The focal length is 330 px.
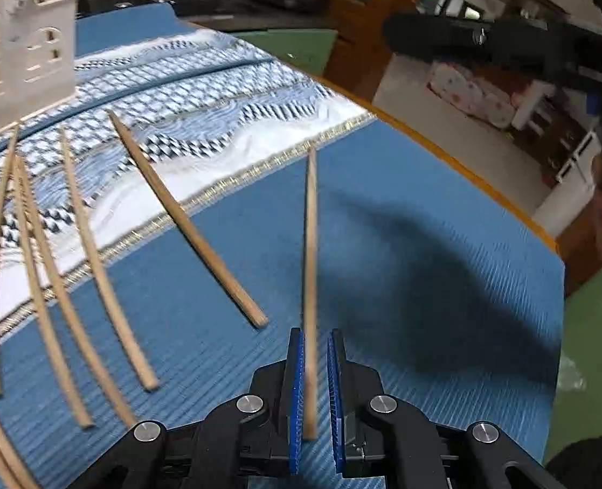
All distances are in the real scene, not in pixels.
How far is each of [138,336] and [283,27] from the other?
3.267 ft

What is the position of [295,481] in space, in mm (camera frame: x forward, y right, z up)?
(117, -4, -102)

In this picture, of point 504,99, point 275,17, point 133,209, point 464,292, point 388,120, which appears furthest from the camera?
point 504,99

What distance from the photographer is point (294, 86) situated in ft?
1.24

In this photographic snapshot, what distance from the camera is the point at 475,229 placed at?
11.13 inches

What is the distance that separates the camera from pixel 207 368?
0.14 meters

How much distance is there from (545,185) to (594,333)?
2911mm

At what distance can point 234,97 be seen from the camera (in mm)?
315

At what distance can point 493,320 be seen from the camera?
21.3cm

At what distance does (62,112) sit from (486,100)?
4.17 metres

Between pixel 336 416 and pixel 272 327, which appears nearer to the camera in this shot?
pixel 336 416

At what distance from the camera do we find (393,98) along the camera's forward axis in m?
2.89

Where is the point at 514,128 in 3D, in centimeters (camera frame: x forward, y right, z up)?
(338.5, 267.9, 149.2)

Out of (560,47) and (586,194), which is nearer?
(560,47)

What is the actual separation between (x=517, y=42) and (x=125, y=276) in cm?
20.4

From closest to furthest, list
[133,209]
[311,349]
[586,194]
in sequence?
[311,349] → [133,209] → [586,194]

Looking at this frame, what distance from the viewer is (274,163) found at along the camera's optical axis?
0.26 metres

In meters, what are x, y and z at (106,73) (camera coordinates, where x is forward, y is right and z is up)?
(0.292, -0.221, 0.194)

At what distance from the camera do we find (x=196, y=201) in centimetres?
21.0

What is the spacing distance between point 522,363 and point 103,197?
315 millimetres

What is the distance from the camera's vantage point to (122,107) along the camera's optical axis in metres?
0.26

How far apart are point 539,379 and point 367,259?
0.16m

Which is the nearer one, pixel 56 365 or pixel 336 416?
pixel 336 416
